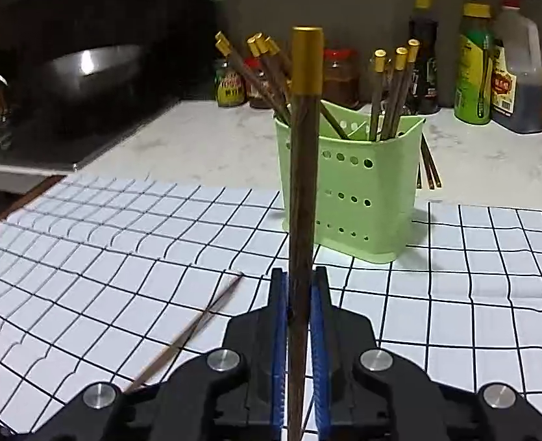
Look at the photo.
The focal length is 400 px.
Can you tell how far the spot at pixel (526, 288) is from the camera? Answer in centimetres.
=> 32.4 cm.
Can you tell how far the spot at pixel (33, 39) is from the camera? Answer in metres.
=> 0.998 m.
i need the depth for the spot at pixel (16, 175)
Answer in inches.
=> 28.1 in.
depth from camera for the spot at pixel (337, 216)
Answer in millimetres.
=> 402 mm.
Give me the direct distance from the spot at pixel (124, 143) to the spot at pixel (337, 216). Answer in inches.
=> 21.5 in.
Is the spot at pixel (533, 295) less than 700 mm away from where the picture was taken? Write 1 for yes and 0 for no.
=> 1
